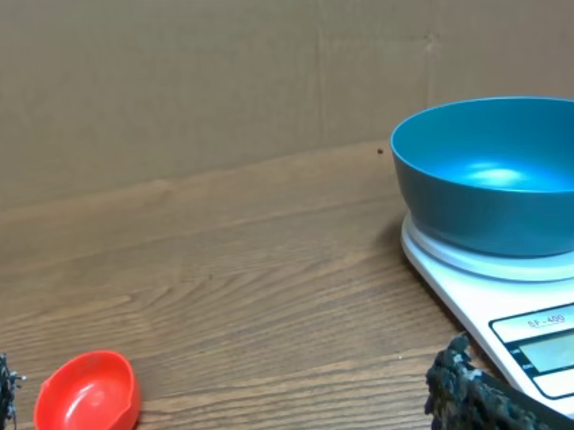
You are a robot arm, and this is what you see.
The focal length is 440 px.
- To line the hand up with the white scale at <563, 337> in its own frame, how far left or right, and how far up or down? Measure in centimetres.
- 20.4 cm to the right, 10.6 cm down
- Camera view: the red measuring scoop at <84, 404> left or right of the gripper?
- Left
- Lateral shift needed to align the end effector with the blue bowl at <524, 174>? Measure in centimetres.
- 25.5 cm to the right
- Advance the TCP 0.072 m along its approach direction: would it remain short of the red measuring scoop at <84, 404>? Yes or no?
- Yes
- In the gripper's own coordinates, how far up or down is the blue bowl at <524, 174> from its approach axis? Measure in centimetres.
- 5.6 cm down
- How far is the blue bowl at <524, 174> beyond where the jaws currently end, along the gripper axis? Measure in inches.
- 11.2 in
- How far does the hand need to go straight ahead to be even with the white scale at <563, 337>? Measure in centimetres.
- 13.5 cm
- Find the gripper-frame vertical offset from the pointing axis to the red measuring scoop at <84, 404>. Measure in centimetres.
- 16.0 cm down
